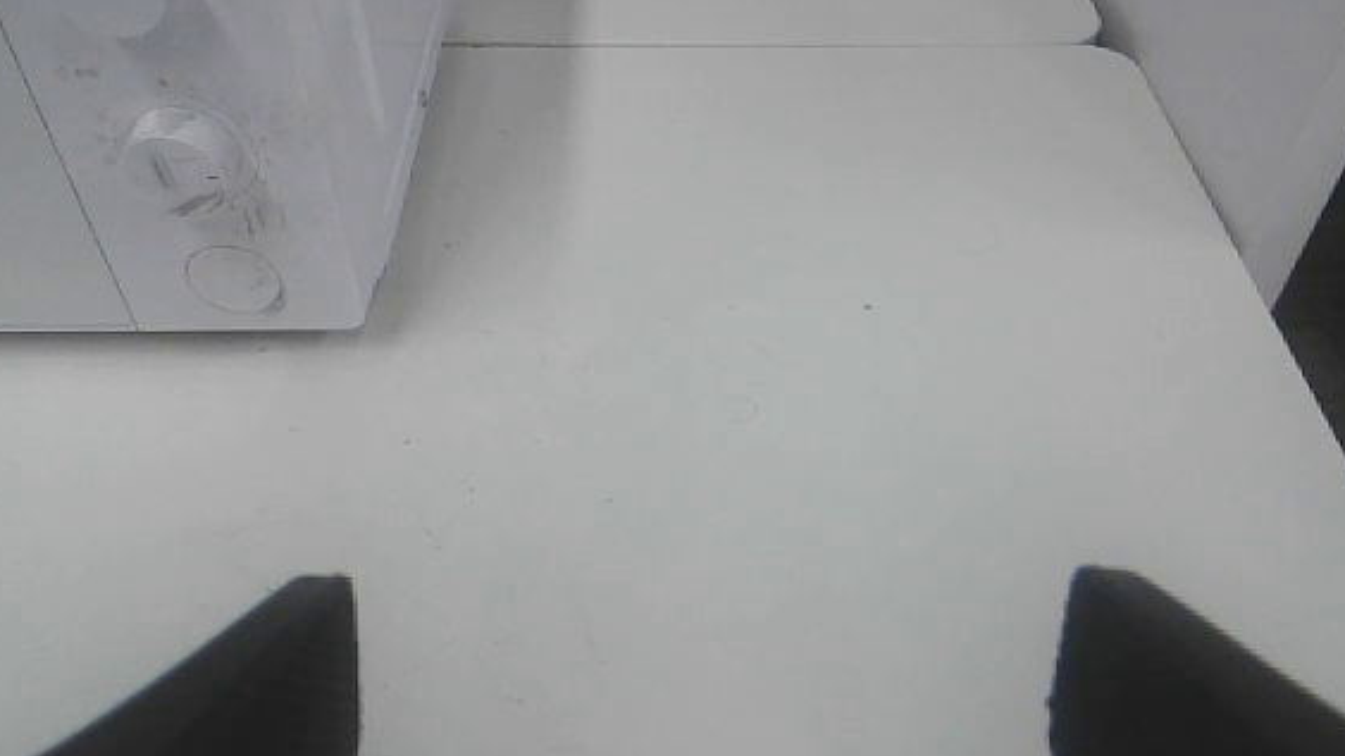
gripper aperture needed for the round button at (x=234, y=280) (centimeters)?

Around 3.5 centimeters, I'd say.

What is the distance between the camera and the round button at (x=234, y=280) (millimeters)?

About 475 millimeters from the camera.

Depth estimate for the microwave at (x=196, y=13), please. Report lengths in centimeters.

Around 39.1 centimeters.

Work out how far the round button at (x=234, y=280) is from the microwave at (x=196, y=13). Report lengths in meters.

That's roughly 0.119 meters.

